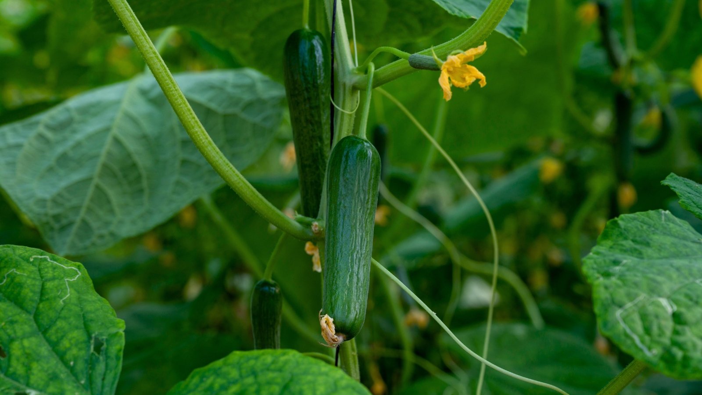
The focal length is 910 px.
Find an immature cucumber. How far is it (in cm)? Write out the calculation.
Pixel: (348, 237)
Opposite edges: (340, 342), (356, 137)
Apparent size = √((356 − 340)² + (342 − 137)²) = 206 px
True size ≈ 13.5 cm
Distance from the camera = focal length × true size / apparent size = 910 × 13.5 / 206 = 59.6 cm
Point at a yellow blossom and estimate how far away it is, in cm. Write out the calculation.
Pixel: (461, 71)
Opposite edges: (443, 89), (486, 45)
Apparent size = √((486 − 443)² + (89 − 45)²) = 62 px
True size ≈ 4.0 cm
Distance from the camera = focal length × true size / apparent size = 910 × 4.0 / 62 = 58.7 cm
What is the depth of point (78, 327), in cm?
62.9
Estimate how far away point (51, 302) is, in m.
0.634
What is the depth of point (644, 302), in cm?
56.6
